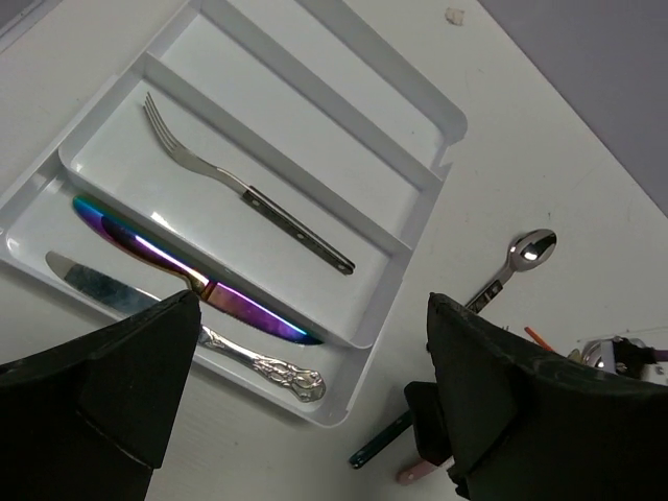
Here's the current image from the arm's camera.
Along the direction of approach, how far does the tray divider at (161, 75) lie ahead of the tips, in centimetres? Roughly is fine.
21 cm

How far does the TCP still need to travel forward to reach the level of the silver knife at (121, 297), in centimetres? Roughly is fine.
8 cm

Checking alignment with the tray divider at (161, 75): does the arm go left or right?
left

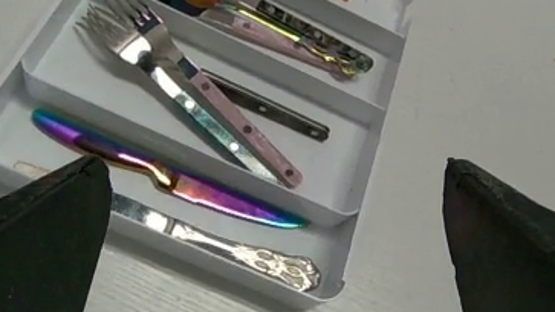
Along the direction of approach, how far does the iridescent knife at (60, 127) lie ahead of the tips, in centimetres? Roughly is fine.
17 cm

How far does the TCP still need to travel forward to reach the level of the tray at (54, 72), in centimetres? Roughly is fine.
22 cm

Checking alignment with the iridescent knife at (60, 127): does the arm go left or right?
left

